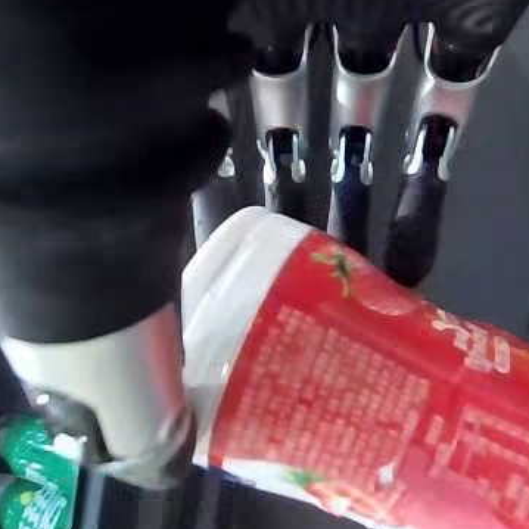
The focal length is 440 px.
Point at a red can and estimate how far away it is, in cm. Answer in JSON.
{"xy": [351, 398], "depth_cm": 9.5}
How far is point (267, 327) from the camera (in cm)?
9.7
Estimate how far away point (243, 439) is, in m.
0.09
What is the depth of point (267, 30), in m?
0.08
